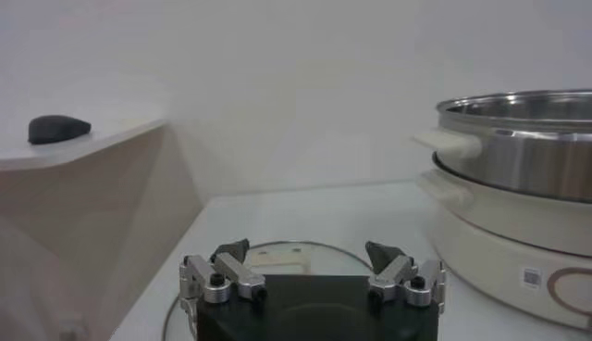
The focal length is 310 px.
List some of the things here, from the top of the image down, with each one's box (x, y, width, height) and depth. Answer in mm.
1. white electric steamer pot: [414, 90, 178, 240], 304 mm
2. black computer mouse: [28, 115, 64, 30], 465 mm

